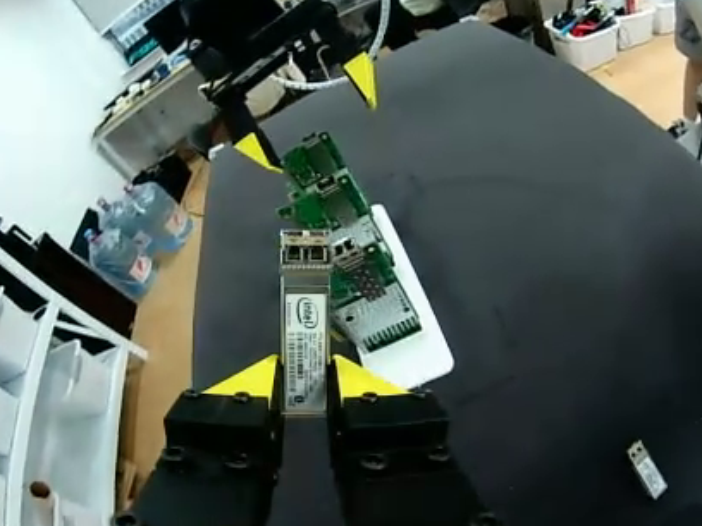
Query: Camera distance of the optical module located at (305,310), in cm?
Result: The camera sees the optical module located at (305,310) at a depth of 10.2 centimeters.
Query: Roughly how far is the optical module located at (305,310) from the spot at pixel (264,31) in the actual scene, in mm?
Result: Straight-line distance, the optical module located at (305,310) to the spot at pixel (264,31): 254 millimeters.
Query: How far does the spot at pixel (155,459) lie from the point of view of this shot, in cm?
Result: The distance between the lens and the spot at pixel (155,459) is 119.0 centimeters.
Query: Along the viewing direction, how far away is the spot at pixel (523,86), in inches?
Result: The spot at pixel (523,86) has a depth from the camera of 18.3 inches.
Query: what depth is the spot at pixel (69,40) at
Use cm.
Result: From the lens, the spot at pixel (69,40) is about 198.1 centimeters away.
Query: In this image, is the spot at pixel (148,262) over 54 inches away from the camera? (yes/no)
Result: yes
